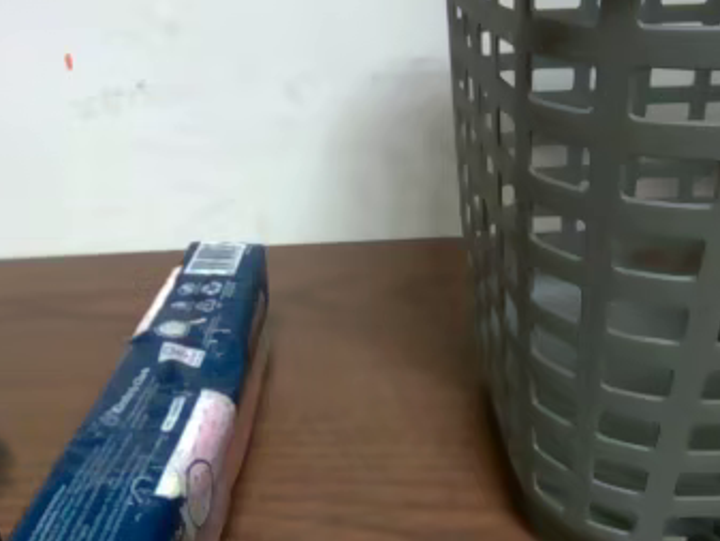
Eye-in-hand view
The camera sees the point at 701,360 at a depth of 21.1 centimeters.
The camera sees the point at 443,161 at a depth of 60.9 centimeters.
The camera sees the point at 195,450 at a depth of 28.1 centimeters.
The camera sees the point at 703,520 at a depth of 25.6 centimeters.
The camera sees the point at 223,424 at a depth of 30.7 centimeters.
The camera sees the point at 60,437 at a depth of 39.6 centimeters.
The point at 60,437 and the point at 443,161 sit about 37.8 centimeters from each other.
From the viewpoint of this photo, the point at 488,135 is 26.5 centimeters away.
